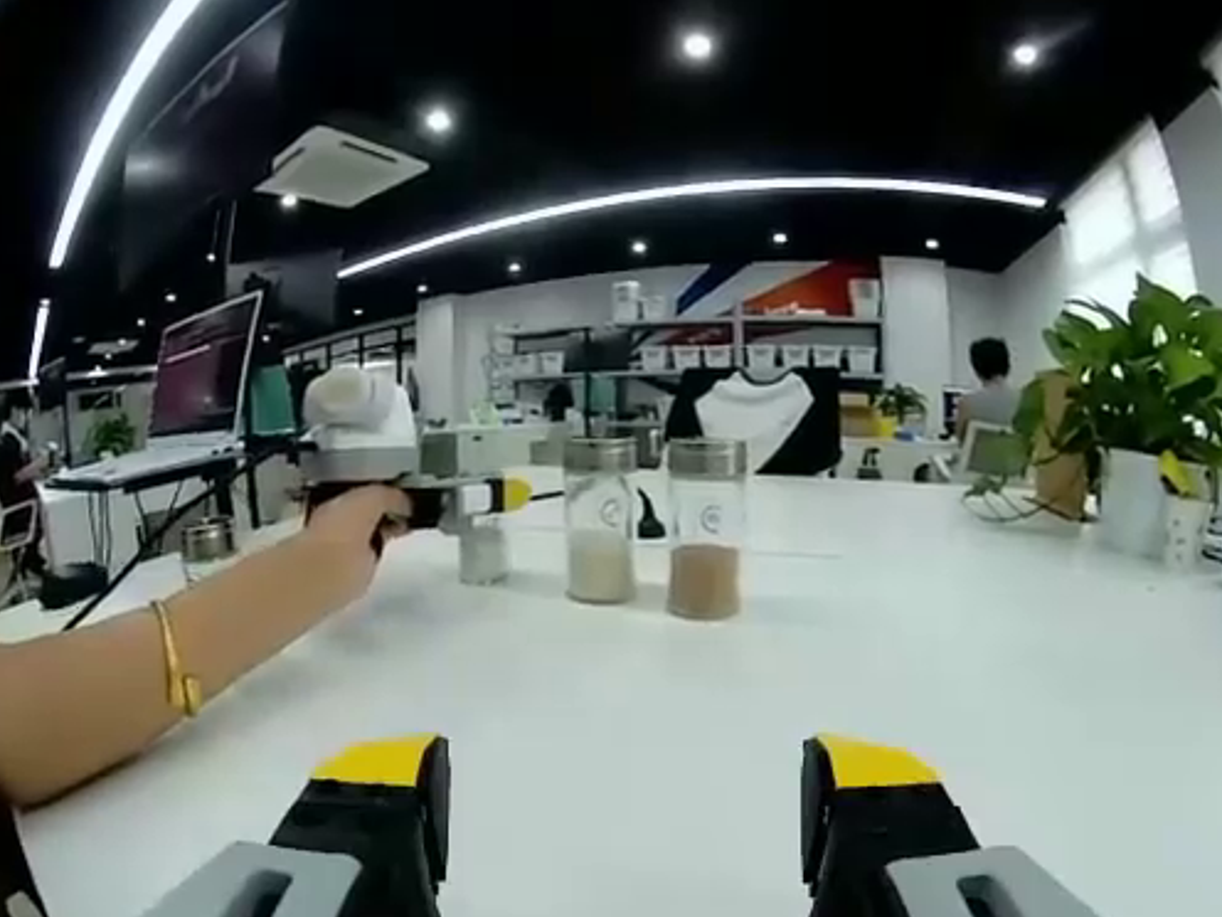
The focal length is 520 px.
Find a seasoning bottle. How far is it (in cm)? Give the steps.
Position in the image: (705, 467)
Opposite edges: (673, 529), (742, 529)
Apparent size = 742 − 673 = 69 px
Actual size ≈ 4.8 cm
Depth = focal length × actual size / apparent size = 520 × 4.8 / 69 = 36.2 cm
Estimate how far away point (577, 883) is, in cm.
13.9
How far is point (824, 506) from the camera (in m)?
0.754
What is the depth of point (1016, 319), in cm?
368.9
